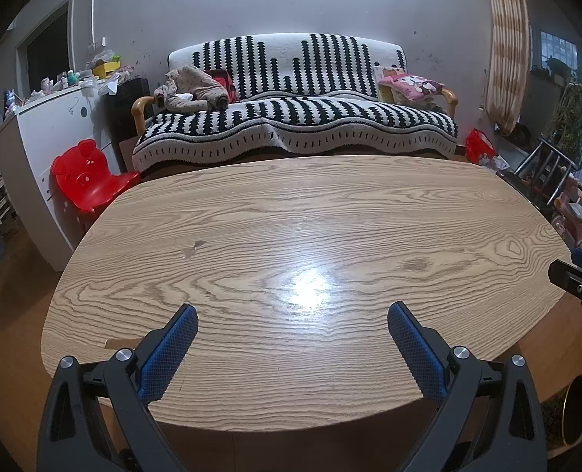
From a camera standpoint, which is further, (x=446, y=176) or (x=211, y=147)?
(x=211, y=147)

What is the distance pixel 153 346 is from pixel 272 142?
0.919 metres

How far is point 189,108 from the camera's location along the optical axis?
3.056 ft

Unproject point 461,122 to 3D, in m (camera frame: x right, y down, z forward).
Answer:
(1.634, -1.097, 1.619)

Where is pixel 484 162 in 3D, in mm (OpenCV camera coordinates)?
(1902, -732, 1652)

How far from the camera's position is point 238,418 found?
16.1cm

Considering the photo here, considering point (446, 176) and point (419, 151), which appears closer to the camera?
point (446, 176)

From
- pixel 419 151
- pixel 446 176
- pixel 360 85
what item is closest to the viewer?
pixel 446 176

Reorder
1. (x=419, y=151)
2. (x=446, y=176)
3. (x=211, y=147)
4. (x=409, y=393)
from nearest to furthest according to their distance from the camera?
1. (x=409, y=393)
2. (x=446, y=176)
3. (x=211, y=147)
4. (x=419, y=151)

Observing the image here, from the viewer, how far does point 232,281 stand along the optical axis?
284mm

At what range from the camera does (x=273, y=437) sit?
15.2cm

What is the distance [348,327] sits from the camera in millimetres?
232

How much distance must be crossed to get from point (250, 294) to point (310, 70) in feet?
4.691

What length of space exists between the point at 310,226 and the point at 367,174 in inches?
8.96

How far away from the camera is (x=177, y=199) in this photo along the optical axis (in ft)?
1.451

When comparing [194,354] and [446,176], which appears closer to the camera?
[194,354]

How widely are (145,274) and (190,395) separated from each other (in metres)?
0.192

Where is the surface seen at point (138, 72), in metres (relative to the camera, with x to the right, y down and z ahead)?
(-1.075, -1.168, 1.096)

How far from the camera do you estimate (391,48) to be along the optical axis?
112.4 centimetres

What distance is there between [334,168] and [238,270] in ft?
1.103

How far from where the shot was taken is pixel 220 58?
1.085 metres

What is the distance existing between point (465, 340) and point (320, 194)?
341mm

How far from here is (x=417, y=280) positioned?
27.2 cm
